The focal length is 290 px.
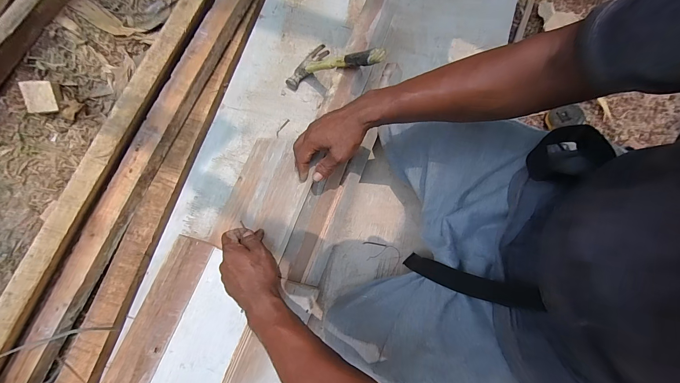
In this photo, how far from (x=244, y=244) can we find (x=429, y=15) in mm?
714

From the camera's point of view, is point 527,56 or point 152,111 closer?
point 527,56

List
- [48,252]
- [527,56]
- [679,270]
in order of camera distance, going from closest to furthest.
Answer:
[679,270], [527,56], [48,252]

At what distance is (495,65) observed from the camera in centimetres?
33.0

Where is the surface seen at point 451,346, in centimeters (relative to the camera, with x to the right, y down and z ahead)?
(15.2, 21.2, 39.9)

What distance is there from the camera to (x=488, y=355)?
0.384 meters

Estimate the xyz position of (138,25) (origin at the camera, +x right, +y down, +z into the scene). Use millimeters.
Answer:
(-518, -427, 747)

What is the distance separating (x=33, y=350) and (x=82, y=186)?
0.311 metres

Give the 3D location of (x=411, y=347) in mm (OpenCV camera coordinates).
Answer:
(102, 222, 413)

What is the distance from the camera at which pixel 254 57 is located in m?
0.702

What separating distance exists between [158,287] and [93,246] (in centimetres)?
20.7

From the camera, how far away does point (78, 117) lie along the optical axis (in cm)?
69.0

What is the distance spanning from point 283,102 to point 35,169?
584 mm

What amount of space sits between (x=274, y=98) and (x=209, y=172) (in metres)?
0.223

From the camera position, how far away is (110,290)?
0.590 m

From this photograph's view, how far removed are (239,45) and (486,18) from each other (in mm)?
638

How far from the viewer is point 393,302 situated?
47.3 centimetres

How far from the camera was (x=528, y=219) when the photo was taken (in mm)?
427

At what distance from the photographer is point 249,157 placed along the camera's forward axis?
2.044ft

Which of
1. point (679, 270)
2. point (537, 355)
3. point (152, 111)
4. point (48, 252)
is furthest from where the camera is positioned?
point (152, 111)

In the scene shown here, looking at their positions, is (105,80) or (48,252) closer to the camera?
(48,252)

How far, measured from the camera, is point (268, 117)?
66.9 centimetres

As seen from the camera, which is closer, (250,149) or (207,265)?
(207,265)
